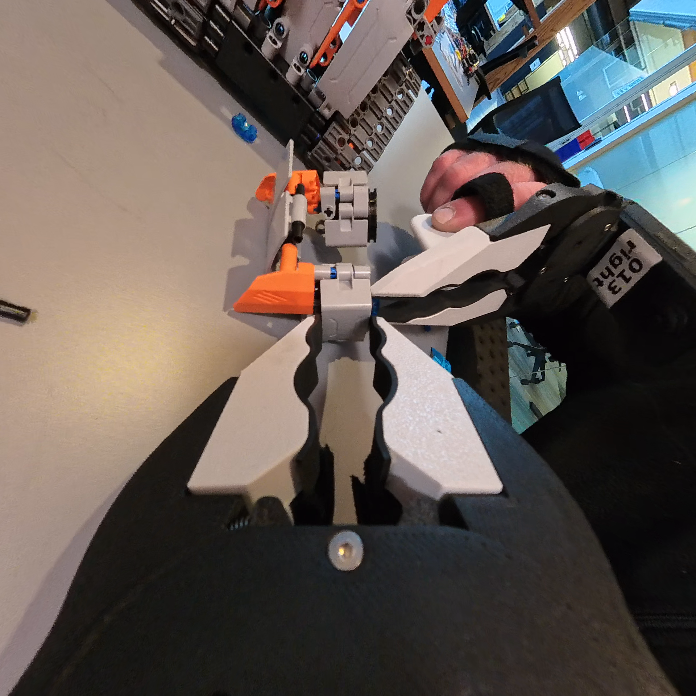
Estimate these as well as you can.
> For this image, determine the depth of point (43, 513). Measure in inches.
3.3
> By what amount is point (647, 53) deeper than point (200, 19)? Measure in inches.
142.8
> How far does the orange wedge at (277, 291) sit from point (200, 19)? Measure in inches.
6.0
> Is the orange wedge at (277, 291) or point (461, 10) the nearer one?
orange wedge at (277, 291)
> Any idea how far point (647, 53) is from point (266, 469)? Measure in inches.
260.4
> For this image, determine the depth of point (393, 371). Measure in inches.
3.8
> Which is closer: point (53, 514), point (266, 469)?
point (266, 469)
